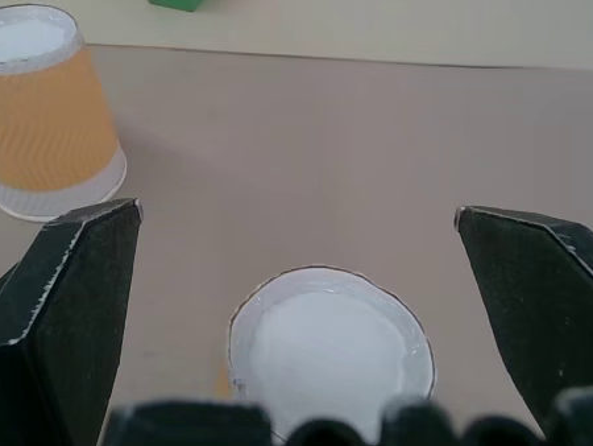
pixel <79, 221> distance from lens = 73 millimeters.
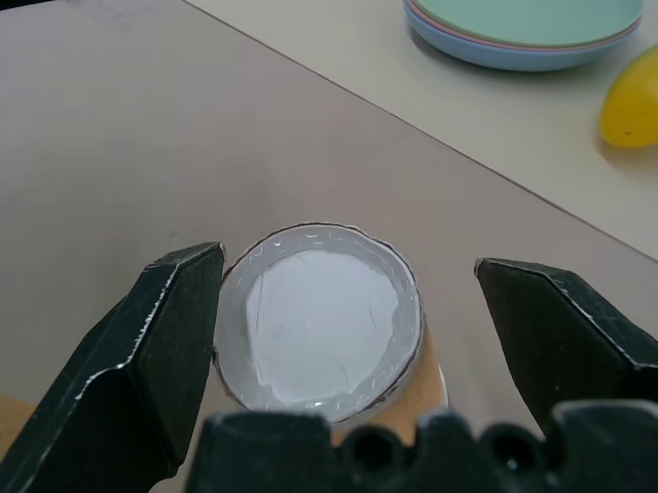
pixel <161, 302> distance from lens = 65 millimeters.
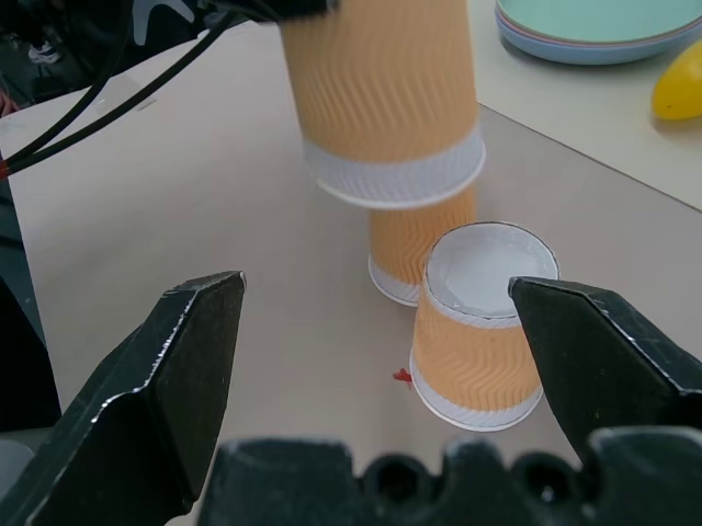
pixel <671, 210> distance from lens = 295 millimeters.
